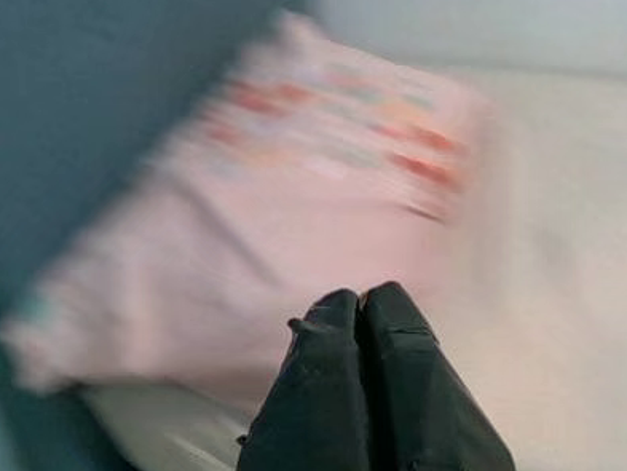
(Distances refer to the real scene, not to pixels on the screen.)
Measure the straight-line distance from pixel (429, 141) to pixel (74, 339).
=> About 17.4 inches.
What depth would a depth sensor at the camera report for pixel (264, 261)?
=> About 21.6 inches.
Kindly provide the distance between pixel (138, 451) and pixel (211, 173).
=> About 11.9 inches.
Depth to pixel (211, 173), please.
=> About 24.0 inches.
